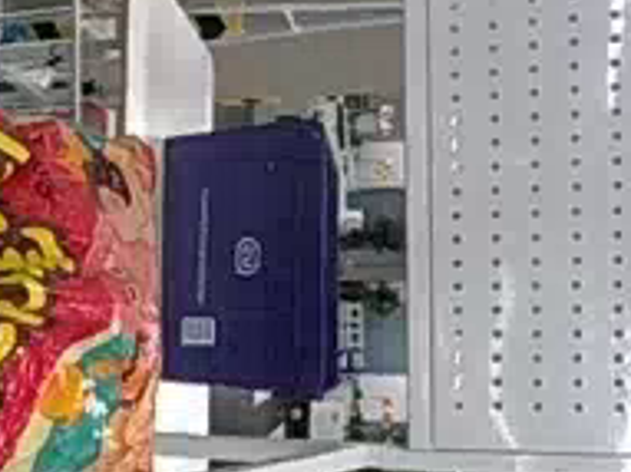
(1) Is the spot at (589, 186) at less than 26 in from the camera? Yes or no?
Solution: yes
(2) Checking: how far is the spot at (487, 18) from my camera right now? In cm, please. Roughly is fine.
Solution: 52 cm
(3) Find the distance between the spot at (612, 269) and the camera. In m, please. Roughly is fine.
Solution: 0.50 m
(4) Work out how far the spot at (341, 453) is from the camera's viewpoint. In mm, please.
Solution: 475 mm
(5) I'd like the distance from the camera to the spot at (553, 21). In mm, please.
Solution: 516 mm
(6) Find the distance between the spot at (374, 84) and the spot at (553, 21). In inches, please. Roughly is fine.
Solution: 84 in
